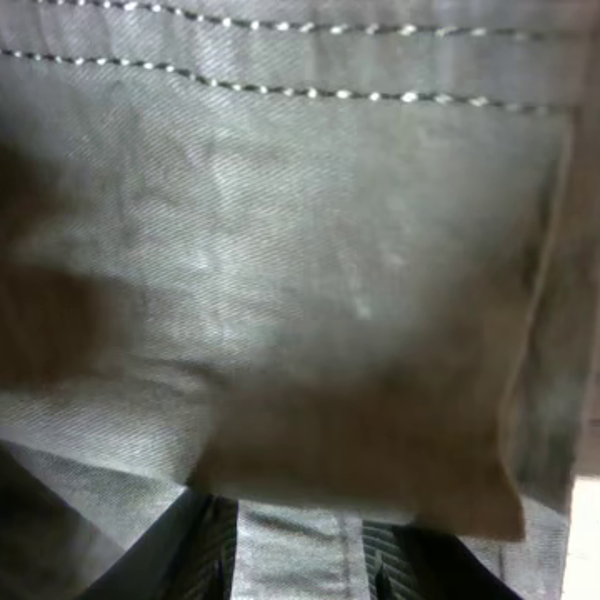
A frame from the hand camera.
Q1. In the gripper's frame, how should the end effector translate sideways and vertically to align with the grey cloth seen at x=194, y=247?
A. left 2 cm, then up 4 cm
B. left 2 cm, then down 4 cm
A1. A.

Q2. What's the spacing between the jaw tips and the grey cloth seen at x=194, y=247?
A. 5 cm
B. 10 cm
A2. A.

